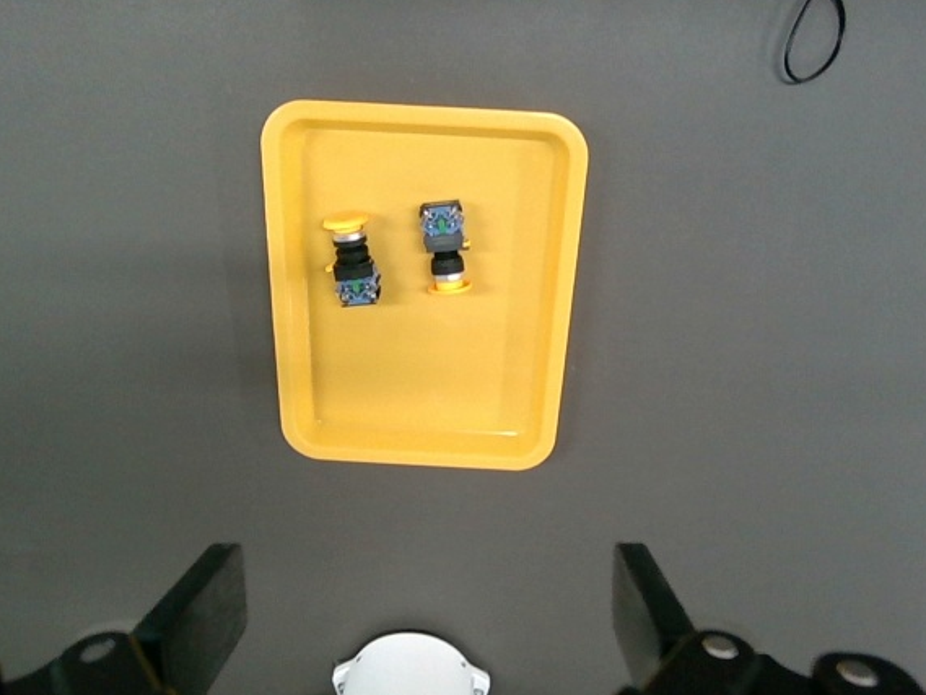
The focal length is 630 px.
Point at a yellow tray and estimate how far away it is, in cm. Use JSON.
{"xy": [415, 378], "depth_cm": 61.8}
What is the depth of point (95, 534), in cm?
70.3
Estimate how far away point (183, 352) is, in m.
0.616
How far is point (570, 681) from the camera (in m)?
0.765
